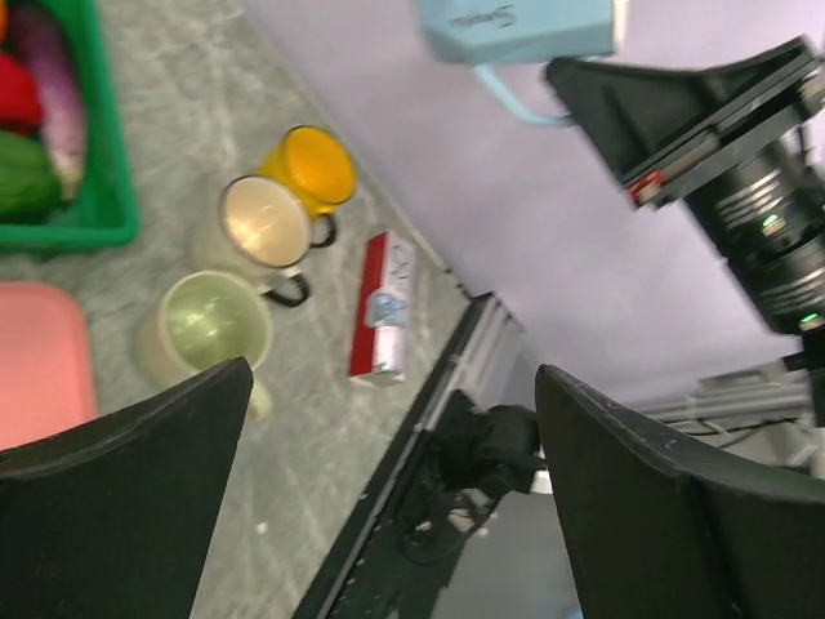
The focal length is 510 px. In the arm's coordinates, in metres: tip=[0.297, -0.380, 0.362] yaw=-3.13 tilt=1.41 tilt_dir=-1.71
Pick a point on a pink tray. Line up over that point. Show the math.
Pink tray: pixel (47, 383)
Where the gripper would land: (99, 483)
Offset right in the picture ≈ -0.054 m
Offset up in the picture ≈ 0.065 m
Picture right, in the arm's axes = (cos(yaw), sin(yaw)) = (cos(-3.13), sin(-3.13)) = (-1.000, -0.012)
Picture up, in the arm's axes = (-sin(yaw), cos(yaw)) = (0.012, -1.000)
Move = offset right × picture right + offset up × picture up = -0.054 × (-1.000, -0.012) + 0.065 × (0.012, -1.000) = (0.055, -0.064) m
New position = tip + move = (0.297, -0.380) + (0.055, -0.064) = (0.352, -0.444) m
Distance to move = √(0.055² + (-0.064)²) = 0.084 m
Already lined up (within 0.02 m)? 0.084 ≥ 0.02, so no
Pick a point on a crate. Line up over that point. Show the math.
Crate: pixel (75, 232)
Where the gripper would land: (99, 483)
Offset right in the picture ≈ -0.074 m
Offset up in the picture ≈ 0.158 m
Picture right, in the arm's axes = (cos(yaw), sin(yaw)) = (cos(-3.13), sin(-3.13)) = (-1.000, -0.012)
Picture up, in the arm's axes = (-sin(yaw), cos(yaw)) = (0.012, -1.000)
Move = offset right × picture right + offset up × picture up = -0.074 × (-1.000, -0.012) + 0.158 × (0.012, -1.000) = (0.076, -0.157) m
New position = tip + move = (0.297, -0.380) + (0.076, -0.157) = (0.373, -0.537) m
Distance to move = √(0.076² + (-0.157)²) = 0.174 m
Already lined up (within 0.02 m)? 0.174 ≥ 0.02, so no
